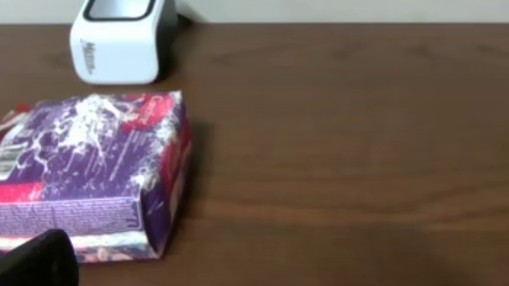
Operator: what's the side-to-side gap from the fingers to the purple packet at x=82, y=175
A) 13.2 cm right
B) 13.2 cm left
Robot: B
Operator: Forward gap along the gripper's axis between gripper tips and the purple packet at x=82, y=175?
A) 11.2 cm
B) 16.1 cm
Robot: B
